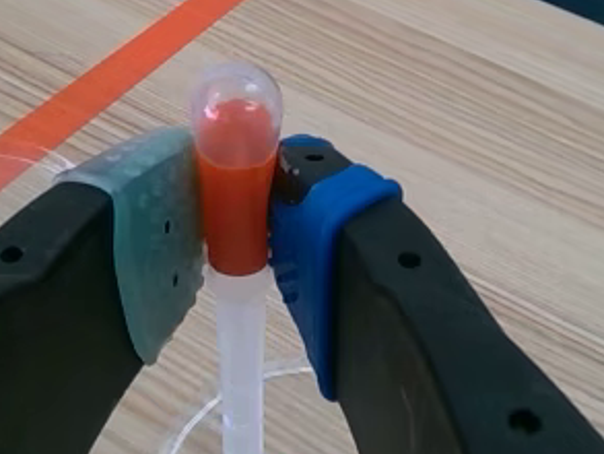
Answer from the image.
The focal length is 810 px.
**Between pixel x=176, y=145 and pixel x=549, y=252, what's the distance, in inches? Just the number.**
8.7

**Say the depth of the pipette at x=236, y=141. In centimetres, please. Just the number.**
10.0

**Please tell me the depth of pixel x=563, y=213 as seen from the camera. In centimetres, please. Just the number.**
31.3

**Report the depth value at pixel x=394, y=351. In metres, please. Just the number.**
0.079

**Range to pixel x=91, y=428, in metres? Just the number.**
0.096

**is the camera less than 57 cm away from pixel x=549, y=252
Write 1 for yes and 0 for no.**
1

